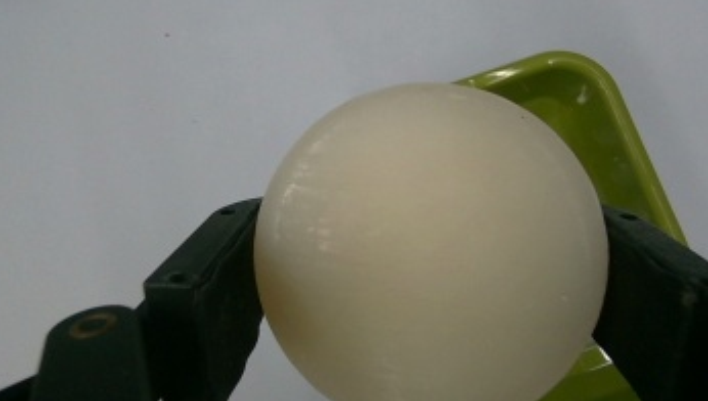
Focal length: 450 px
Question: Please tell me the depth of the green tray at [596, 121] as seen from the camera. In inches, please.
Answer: about 6 inches

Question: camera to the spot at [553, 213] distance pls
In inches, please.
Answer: about 3 inches

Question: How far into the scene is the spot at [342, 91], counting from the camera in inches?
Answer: about 8 inches

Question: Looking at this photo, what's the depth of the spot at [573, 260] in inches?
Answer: about 3 inches

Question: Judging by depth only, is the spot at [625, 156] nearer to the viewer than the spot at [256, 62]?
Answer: yes

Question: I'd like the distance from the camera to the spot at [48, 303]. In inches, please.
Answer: about 8 inches

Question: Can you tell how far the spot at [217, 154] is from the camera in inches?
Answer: about 8 inches

